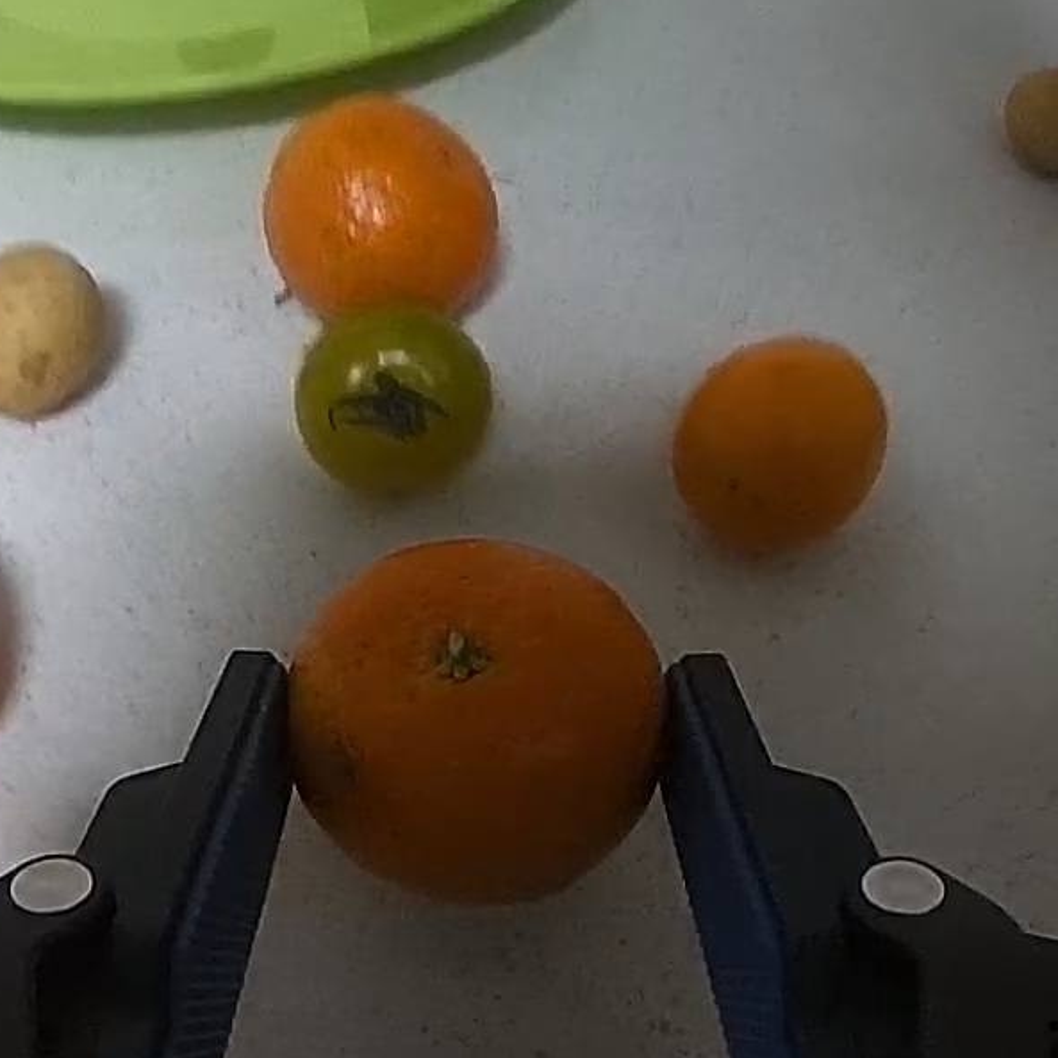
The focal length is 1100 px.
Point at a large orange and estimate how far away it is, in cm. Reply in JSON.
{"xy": [477, 716], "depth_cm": 9.5}
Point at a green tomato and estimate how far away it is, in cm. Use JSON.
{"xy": [395, 396], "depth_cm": 15.4}
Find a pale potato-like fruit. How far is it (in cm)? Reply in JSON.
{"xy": [27, 329], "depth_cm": 16.3}
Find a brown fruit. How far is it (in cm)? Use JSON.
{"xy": [1057, 122], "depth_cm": 21.9}
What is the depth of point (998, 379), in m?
0.191
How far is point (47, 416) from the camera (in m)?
0.177
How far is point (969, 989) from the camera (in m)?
0.062
